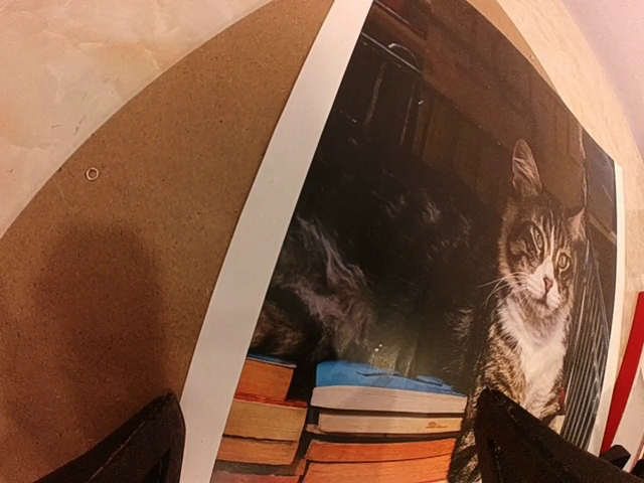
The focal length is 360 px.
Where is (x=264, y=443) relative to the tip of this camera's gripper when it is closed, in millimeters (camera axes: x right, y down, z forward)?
(-21, 17, 13)

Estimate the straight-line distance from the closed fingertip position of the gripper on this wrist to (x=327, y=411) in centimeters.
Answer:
2.5

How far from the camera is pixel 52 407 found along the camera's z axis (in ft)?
0.256

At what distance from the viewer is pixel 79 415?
0.082 m

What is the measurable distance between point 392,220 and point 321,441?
8.7 centimetres

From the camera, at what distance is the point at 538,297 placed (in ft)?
0.586

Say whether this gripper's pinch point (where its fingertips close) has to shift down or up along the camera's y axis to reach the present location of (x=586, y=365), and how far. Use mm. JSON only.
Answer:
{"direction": "down", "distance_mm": 43}

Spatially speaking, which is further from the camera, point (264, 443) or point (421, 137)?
point (421, 137)

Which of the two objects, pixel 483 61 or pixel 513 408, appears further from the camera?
pixel 483 61

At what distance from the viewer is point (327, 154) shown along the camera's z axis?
12.4 cm

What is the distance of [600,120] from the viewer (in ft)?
0.870

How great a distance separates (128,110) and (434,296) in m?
0.133

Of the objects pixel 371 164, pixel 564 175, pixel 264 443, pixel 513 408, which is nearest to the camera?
pixel 513 408

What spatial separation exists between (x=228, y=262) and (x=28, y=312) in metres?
0.066

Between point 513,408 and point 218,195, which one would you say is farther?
point 218,195

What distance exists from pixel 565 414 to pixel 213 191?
26.4 centimetres

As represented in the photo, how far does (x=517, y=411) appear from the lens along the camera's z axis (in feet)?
0.248

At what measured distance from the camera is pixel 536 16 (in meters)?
0.229

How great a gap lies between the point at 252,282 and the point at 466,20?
19.0 centimetres

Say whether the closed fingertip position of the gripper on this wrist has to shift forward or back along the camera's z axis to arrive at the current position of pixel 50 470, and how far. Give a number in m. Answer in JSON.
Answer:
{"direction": "back", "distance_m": 0.021}

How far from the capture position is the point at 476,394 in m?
0.151

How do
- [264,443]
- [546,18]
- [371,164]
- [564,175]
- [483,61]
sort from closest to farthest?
[264,443], [371,164], [483,61], [564,175], [546,18]

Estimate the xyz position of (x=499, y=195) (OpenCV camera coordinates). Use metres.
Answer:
(0.090, -0.024, 0.165)

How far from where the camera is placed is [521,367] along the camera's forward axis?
169mm

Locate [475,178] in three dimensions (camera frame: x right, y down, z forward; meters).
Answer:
(0.073, -0.031, 0.158)

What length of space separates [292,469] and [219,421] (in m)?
0.034

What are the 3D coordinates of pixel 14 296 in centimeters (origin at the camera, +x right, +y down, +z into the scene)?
(-9.1, 1.6, 7.6)
